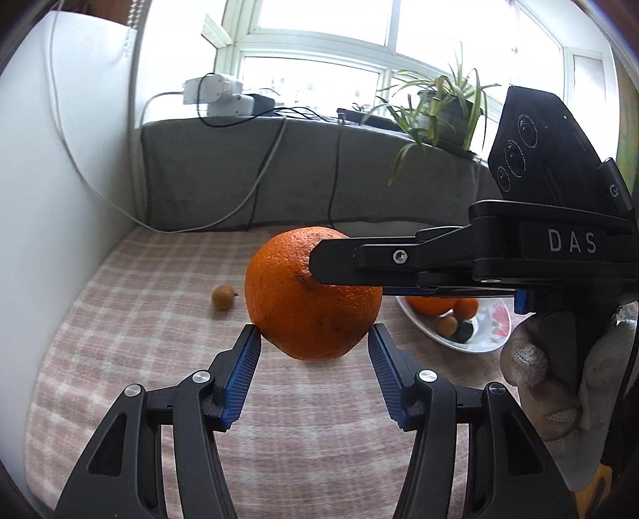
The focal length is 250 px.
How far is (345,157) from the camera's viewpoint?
0.378 meters

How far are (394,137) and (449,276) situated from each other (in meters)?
0.377

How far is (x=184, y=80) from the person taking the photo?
41.6 cm

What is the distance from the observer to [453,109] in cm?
34.4

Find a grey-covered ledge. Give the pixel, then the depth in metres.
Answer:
(280, 168), 0.377 metres

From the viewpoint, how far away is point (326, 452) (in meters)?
0.145

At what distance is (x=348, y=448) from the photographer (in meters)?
0.150

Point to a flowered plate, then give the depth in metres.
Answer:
[491, 339], 0.227 metres

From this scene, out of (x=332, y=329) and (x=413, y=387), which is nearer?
(x=413, y=387)

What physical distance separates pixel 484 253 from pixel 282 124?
1.208ft

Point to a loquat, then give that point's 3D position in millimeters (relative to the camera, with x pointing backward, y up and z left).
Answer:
[223, 298], at (-251, -35, 99)

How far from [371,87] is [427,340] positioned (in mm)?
1175

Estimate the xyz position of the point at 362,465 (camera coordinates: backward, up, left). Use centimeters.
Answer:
(-13.7, -15.0, -3.6)

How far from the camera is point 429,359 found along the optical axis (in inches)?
8.99

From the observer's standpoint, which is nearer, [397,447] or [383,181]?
[397,447]

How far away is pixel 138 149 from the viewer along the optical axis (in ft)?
1.027

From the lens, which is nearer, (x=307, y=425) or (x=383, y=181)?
(x=307, y=425)

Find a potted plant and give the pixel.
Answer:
(447, 108)

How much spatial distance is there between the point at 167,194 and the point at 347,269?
0.413 m

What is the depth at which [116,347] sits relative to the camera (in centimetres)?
18.2

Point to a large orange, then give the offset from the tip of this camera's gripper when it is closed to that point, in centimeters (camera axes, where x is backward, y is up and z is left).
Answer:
[308,296], offset (2.5, 2.2, 0.3)

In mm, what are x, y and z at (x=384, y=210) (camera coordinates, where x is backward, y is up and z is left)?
(-440, 103, -130)
